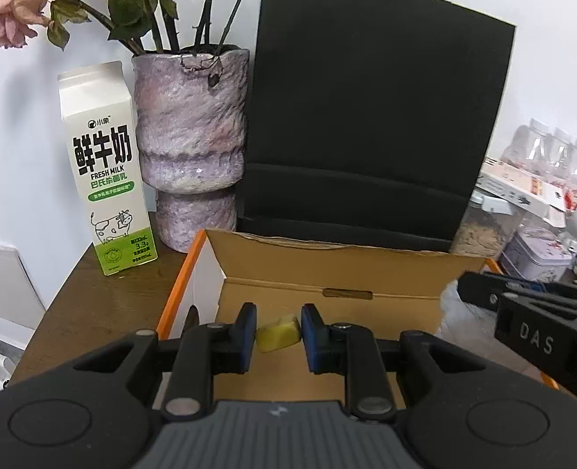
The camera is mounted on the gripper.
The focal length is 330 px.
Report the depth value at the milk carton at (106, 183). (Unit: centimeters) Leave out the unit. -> 29.3
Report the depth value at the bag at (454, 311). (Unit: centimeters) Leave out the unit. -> 19.2
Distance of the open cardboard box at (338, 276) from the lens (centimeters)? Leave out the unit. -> 35.4
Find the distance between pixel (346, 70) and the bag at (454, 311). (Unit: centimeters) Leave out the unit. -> 22.5
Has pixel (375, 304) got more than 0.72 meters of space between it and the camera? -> No
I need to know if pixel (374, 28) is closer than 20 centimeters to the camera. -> No
